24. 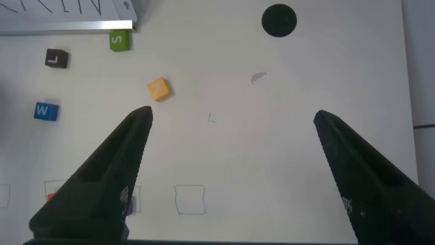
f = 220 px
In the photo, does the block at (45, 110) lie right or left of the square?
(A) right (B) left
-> (B)
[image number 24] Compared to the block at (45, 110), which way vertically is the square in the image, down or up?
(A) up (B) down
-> (B)
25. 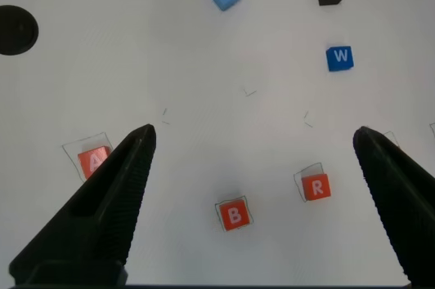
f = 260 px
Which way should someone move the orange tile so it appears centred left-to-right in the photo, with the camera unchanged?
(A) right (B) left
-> (B)
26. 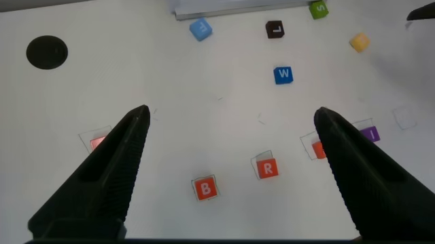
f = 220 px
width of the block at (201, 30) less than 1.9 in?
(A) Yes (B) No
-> (A)
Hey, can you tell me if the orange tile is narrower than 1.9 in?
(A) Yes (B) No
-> (A)
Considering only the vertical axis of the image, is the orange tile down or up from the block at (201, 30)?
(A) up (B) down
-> (B)
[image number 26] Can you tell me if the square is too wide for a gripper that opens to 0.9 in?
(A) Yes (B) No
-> (A)
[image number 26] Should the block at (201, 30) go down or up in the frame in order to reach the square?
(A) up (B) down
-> (B)
